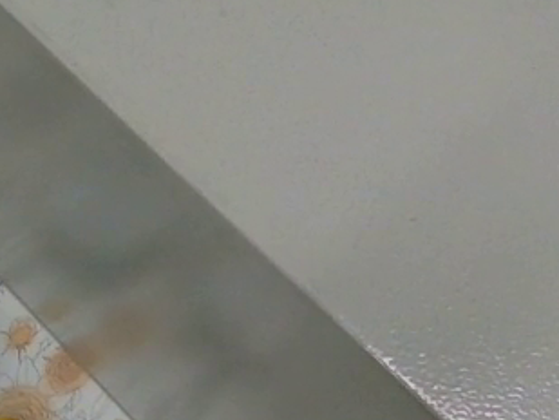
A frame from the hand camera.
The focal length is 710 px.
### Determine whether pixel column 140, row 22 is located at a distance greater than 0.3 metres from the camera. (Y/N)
N

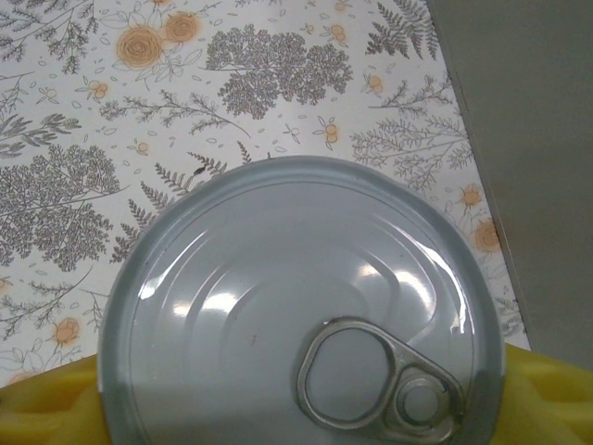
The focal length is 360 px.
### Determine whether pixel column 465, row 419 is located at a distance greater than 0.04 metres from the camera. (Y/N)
Y

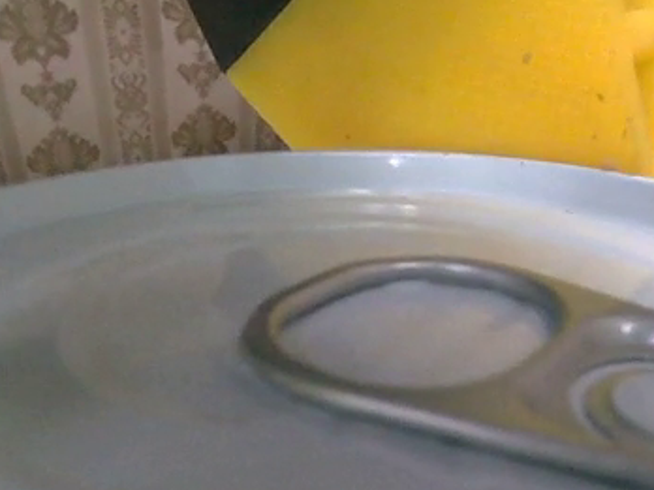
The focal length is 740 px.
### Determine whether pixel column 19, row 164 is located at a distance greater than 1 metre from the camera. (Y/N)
N

